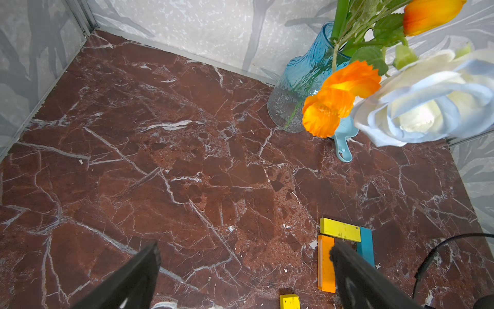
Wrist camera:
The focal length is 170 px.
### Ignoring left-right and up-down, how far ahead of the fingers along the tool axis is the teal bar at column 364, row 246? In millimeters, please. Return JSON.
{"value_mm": 180}

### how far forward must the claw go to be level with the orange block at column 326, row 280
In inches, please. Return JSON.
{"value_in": 4.8}

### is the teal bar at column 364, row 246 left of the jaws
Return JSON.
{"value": false}

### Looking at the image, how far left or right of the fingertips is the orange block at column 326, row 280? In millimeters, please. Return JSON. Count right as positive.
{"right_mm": 149}

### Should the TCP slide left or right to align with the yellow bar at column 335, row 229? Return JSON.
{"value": "right"}

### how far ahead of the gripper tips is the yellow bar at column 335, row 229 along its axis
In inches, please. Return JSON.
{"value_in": 7.6}

